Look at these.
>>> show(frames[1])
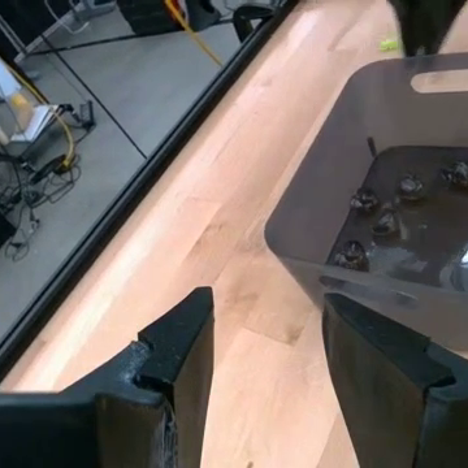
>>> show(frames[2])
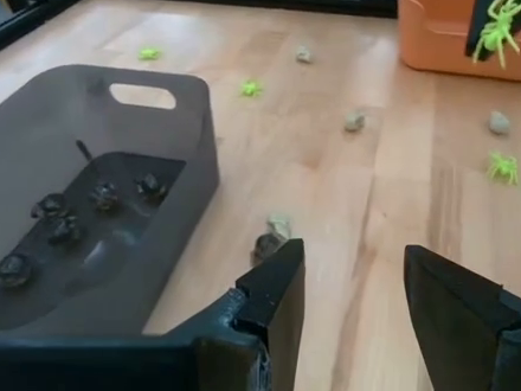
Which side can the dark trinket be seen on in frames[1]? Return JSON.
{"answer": "right"}
